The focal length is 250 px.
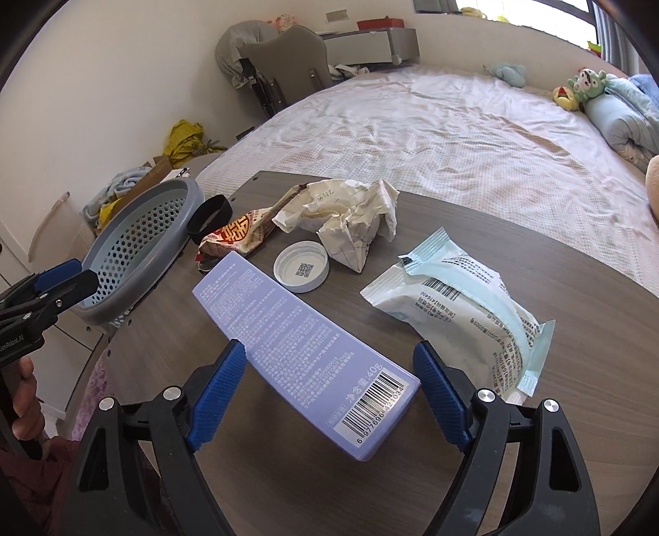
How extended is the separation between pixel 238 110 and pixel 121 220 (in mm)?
1452

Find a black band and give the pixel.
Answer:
[208,219]

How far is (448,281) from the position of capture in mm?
117

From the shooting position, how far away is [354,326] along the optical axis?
15.2 centimetres

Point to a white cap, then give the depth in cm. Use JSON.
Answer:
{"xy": [301, 266], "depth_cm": 18.9}

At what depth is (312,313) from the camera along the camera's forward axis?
0.126 m

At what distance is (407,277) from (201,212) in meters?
0.243

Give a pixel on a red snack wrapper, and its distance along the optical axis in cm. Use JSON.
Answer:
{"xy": [239, 237], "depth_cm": 21.3}

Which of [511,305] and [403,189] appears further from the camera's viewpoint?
[403,189]

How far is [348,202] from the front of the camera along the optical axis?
0.174 meters

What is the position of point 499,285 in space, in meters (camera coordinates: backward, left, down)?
(-0.114, -0.091, 0.005)

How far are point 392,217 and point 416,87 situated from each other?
94.9 centimetres

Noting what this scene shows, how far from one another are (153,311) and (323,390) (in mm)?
202

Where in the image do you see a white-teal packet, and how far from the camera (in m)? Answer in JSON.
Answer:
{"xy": [461, 305], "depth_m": 0.107}

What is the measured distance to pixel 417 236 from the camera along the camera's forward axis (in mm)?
182

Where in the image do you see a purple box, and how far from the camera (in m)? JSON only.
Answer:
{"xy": [297, 330], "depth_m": 0.122}

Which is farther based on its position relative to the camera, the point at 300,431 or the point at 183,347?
the point at 183,347

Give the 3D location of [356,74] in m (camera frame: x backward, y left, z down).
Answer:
(-1.017, -0.139, -1.058)

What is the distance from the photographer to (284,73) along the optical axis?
1008 mm

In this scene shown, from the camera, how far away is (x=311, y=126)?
0.622m

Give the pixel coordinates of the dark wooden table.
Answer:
(577, 289)

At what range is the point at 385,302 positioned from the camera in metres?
0.124

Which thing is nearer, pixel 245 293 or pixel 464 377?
pixel 464 377
